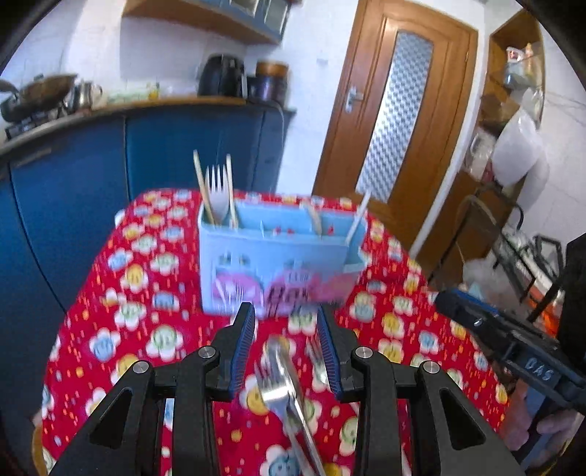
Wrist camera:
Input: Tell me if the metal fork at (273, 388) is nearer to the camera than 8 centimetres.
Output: Nope
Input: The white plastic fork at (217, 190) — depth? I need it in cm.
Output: 22.3
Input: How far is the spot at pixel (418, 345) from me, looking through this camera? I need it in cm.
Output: 24.9
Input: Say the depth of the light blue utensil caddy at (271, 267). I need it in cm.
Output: 21.6
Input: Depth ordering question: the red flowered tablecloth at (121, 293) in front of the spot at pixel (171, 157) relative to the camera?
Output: Yep
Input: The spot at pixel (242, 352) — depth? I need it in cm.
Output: 8.5
